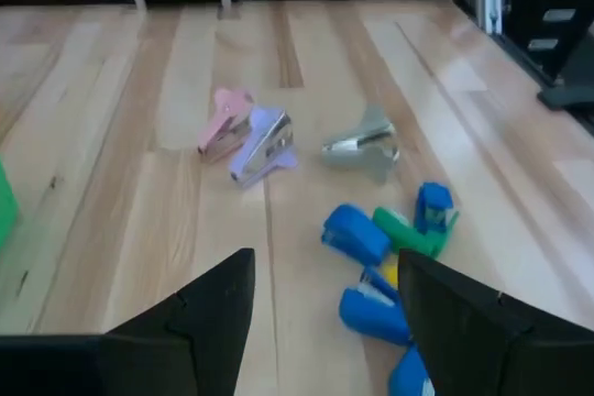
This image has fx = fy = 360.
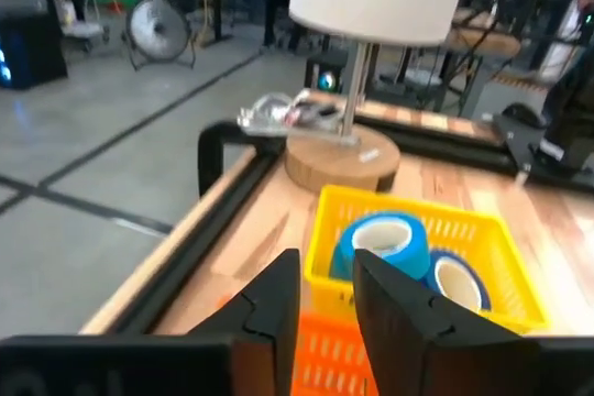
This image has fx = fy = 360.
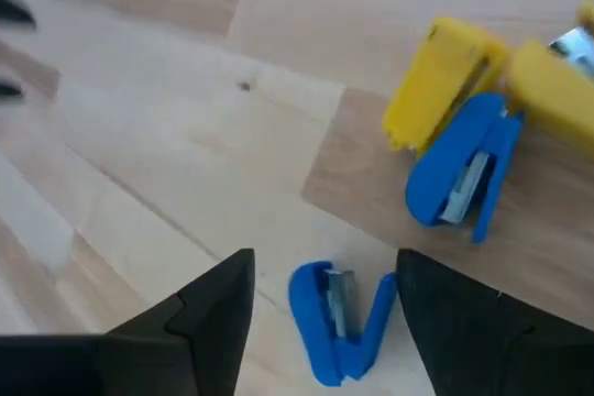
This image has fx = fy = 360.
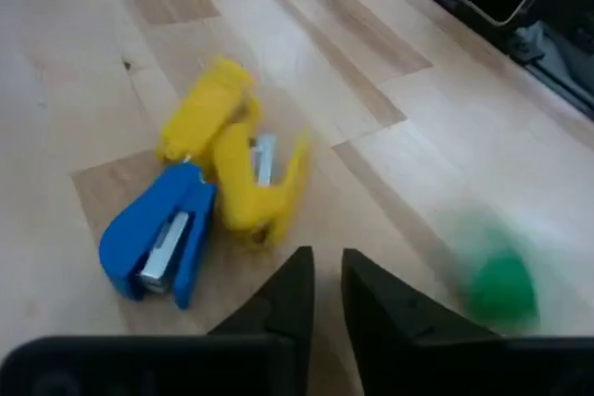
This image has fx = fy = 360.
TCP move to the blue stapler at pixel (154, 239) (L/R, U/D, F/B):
1.8 inches left, 0.6 inches up, 0.6 inches back.
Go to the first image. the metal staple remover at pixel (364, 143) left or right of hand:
Right.
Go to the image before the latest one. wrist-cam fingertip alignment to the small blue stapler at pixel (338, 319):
0.2 inches right, 0.9 inches down.
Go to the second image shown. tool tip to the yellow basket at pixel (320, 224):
6.5 inches.
